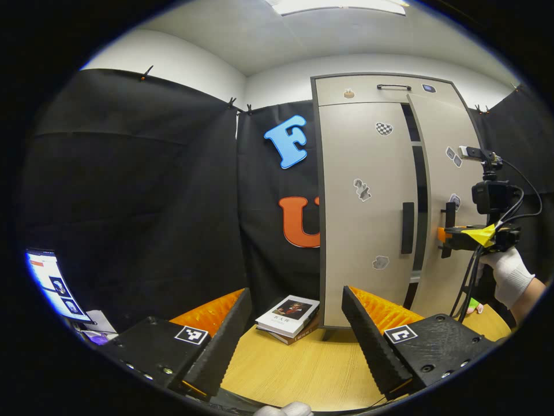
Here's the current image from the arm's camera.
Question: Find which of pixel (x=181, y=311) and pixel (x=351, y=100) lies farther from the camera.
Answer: pixel (x=181, y=311)

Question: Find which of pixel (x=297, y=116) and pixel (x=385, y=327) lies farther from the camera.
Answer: pixel (x=297, y=116)

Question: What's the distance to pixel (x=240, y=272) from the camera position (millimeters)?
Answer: 964

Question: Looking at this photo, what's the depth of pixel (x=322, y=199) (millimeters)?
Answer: 447

